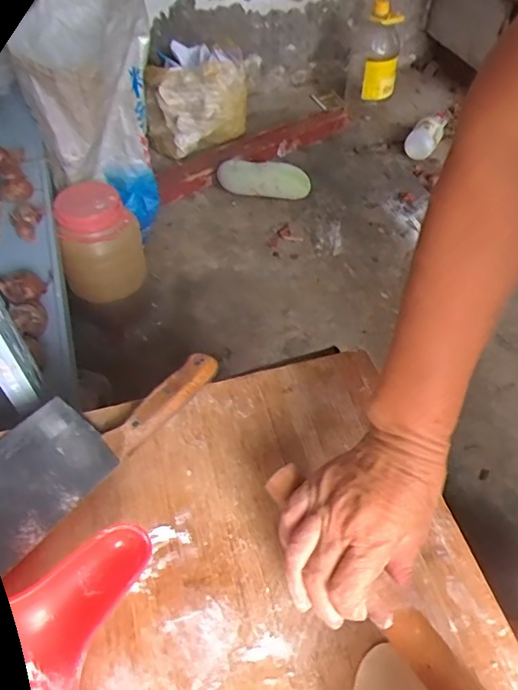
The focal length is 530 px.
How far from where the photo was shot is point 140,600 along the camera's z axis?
1.250ft

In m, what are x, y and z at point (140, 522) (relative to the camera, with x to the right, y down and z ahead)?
(-0.093, 0.141, 0.423)

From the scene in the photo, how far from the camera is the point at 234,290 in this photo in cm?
127.9

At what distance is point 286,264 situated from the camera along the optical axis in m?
1.362

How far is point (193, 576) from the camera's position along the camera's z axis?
0.392 meters

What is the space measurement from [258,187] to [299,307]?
0.449 m

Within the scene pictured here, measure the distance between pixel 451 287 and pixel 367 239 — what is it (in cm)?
120.2

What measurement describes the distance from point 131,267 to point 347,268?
55.2 centimetres

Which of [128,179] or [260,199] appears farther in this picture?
[260,199]

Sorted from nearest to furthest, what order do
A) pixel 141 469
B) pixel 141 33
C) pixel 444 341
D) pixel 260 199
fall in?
pixel 444 341
pixel 141 469
pixel 141 33
pixel 260 199

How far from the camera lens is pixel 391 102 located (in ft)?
6.104

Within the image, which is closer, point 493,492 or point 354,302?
point 493,492

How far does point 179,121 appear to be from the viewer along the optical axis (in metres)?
1.571

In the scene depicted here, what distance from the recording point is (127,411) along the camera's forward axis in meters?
0.481

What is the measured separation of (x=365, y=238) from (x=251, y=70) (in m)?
0.858

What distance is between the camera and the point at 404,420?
346mm

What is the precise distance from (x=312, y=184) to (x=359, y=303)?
1.543 feet

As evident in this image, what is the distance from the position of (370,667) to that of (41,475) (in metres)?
0.284

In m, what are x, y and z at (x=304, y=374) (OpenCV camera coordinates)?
(0.043, 0.028, 0.505)

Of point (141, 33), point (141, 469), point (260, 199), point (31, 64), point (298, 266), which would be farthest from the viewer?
point (260, 199)

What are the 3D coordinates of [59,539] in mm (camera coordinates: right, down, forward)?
(-152, 148, 408)

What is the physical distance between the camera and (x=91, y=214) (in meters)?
1.019

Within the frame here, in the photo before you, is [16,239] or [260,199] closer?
[16,239]
